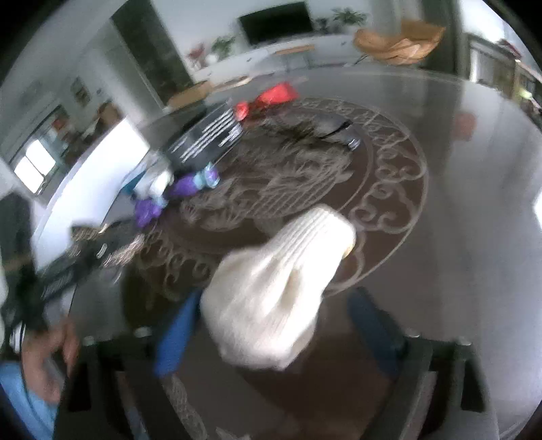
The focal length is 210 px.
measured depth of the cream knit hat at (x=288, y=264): 4.3 inches.
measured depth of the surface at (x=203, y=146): 8.6 inches.
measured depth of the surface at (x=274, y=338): 3.5 inches.
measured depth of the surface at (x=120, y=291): 7.5 inches.
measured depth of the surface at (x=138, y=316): 6.4 inches.
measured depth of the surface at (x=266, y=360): 3.5 inches.
